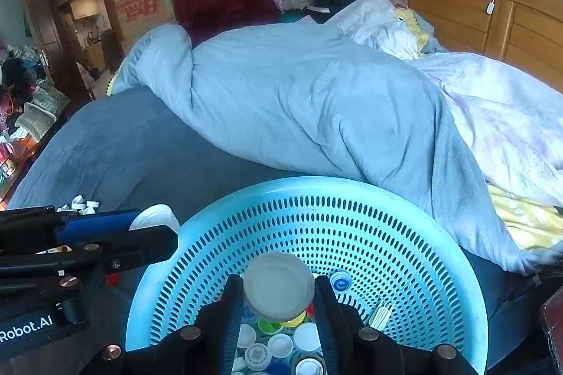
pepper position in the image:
Can't see any pepper
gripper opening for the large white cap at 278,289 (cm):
3.2
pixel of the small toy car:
No small toy car in view
